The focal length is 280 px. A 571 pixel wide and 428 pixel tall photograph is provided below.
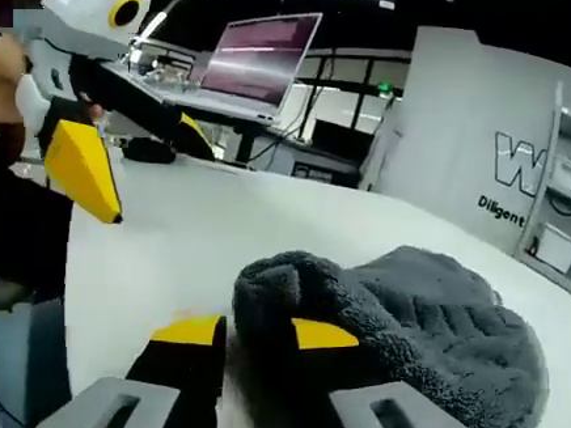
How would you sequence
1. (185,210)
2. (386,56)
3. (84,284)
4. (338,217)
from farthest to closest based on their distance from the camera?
(386,56) → (338,217) → (185,210) → (84,284)

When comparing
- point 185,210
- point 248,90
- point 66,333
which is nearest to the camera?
point 66,333

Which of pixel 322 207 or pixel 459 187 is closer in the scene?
pixel 322 207

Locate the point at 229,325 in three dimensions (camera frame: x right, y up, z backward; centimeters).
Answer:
(-3.2, -6.8, -15.7)

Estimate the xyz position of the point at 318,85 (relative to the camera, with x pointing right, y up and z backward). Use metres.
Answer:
(0.645, 2.242, -4.517)

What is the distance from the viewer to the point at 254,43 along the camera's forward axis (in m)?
0.57

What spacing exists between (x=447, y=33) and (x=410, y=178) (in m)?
1.74

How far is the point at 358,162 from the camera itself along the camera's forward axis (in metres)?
2.84

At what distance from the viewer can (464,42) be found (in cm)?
210.7

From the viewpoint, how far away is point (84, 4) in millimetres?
100

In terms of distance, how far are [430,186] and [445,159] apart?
32.2 cm

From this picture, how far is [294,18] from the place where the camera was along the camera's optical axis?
498mm

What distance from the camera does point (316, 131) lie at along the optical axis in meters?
4.08

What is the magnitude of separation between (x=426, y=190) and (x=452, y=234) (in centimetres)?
201.0

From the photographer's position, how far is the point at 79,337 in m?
0.10

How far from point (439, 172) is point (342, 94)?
235.8 cm

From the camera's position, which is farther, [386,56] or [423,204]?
[386,56]

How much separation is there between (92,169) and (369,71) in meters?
4.45

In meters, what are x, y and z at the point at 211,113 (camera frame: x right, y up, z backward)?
(-0.120, 0.167, -0.427)

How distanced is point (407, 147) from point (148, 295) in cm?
293.2

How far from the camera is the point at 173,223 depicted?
258mm

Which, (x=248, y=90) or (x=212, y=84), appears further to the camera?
(x=212, y=84)

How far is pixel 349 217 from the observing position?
52.5 cm
